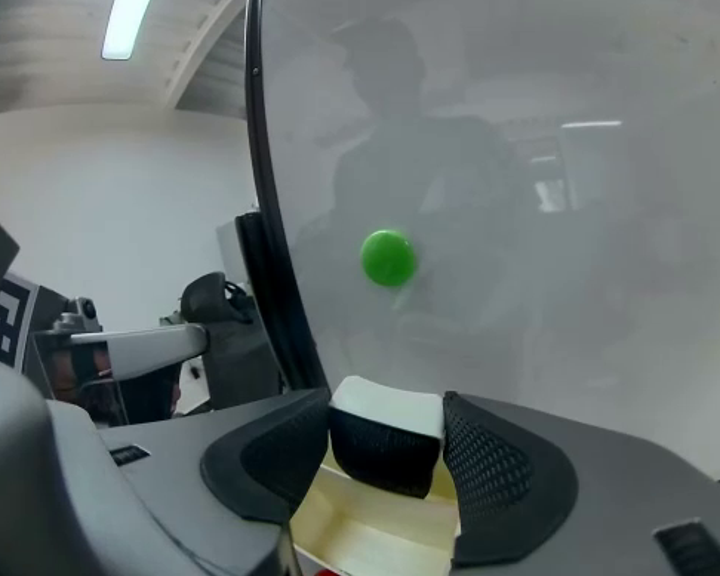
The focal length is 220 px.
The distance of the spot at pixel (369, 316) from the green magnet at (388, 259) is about 4.5 cm.
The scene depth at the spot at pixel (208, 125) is 195.9 cm.
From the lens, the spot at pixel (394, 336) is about 15.5 cm away.
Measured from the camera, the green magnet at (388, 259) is 13.8 cm away.
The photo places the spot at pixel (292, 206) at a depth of 16.6 cm.
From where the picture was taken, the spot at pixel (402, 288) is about 14.1 cm away.
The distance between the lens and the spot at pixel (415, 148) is 11.2 cm.
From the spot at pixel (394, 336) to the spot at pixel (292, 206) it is 12.5 cm.
